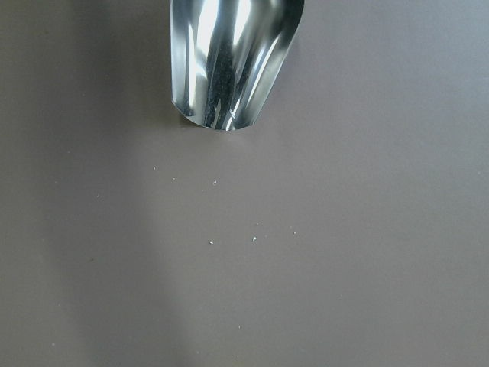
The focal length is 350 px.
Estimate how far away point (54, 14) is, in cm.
28.1
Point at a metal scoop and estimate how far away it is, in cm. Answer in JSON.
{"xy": [230, 43], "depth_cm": 27.4}
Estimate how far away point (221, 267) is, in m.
0.322
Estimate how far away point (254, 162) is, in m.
0.310
